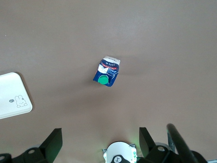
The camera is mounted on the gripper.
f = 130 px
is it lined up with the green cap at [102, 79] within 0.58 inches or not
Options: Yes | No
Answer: No
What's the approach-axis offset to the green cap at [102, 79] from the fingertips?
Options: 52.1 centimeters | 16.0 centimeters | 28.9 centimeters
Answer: 28.9 centimeters
